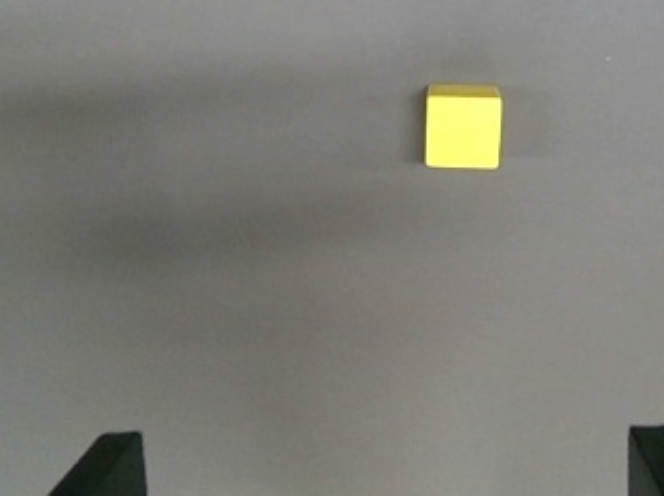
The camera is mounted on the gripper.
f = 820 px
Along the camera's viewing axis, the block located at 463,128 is 546 millimeters out.
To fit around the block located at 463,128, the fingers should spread 53 millimeters.
